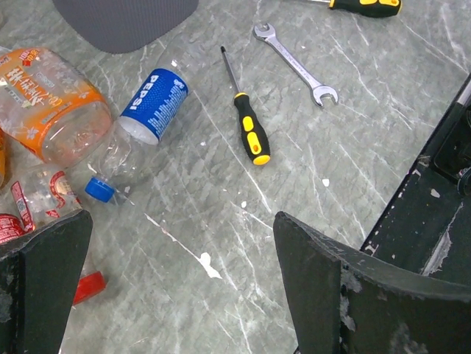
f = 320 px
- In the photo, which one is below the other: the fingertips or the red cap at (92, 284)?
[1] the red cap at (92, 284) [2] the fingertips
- [1]
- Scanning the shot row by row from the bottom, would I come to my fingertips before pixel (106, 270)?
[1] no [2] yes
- [1]
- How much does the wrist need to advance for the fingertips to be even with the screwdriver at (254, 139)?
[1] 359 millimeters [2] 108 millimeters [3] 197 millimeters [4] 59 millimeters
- [3]
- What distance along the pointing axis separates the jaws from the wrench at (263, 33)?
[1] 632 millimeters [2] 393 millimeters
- [2]
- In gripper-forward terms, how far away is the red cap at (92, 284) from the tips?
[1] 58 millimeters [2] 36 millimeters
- [2]
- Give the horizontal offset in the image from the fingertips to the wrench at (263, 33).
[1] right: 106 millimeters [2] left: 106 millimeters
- [1]
